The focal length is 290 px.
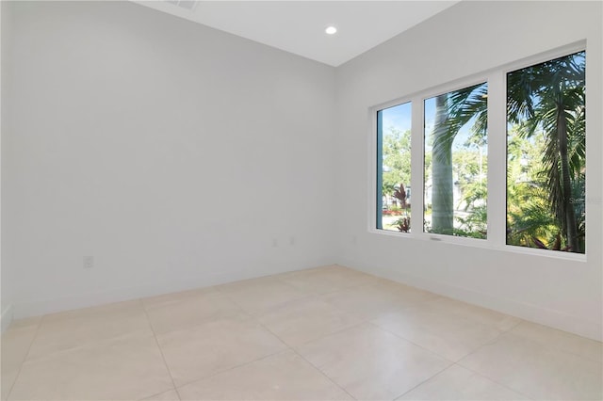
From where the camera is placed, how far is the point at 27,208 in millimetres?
2713

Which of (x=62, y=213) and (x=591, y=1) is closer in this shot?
(x=591, y=1)

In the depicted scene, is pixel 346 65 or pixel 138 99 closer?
pixel 138 99

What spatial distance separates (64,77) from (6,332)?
2306mm

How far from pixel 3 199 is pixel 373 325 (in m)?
3.30

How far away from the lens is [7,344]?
2205 mm

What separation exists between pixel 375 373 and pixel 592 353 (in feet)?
5.16

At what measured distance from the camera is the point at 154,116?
10.8 feet

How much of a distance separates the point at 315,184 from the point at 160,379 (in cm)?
326

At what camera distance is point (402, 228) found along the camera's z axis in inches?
155

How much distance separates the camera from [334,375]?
5.97 feet

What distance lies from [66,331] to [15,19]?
2799 mm

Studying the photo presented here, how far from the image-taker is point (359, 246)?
432cm

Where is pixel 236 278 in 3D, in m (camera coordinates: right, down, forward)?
(-0.84, 1.01, 3.83)

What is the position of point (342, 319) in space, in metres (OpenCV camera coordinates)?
(0.37, 1.07, 2.64)

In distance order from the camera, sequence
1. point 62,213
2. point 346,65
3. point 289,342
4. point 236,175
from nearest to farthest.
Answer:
point 289,342 < point 62,213 < point 236,175 < point 346,65

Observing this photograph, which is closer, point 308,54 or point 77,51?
point 77,51

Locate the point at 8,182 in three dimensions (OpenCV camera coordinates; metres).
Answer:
(-2.59, -0.16, 2.60)

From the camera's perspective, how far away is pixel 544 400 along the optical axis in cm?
159

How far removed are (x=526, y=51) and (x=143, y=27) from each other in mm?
3810

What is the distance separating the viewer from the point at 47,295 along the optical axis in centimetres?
279

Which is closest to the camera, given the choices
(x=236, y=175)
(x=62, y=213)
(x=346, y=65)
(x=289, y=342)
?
(x=289, y=342)

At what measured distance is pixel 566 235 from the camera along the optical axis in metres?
2.52
